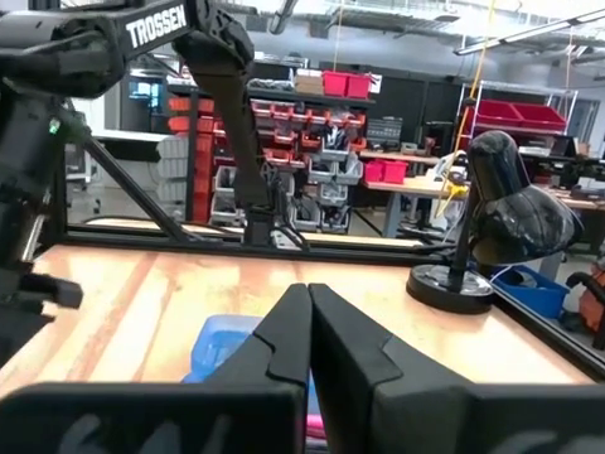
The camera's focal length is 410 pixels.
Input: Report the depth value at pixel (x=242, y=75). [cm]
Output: Approximately 50.1 cm.
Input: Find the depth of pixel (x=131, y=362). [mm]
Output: Approximately 391 mm.
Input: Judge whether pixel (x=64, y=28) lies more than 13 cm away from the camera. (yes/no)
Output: Yes.
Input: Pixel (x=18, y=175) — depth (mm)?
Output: Approximately 239 mm.
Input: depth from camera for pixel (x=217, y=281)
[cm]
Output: Approximately 60.1 cm.
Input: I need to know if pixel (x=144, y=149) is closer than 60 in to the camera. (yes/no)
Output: No.
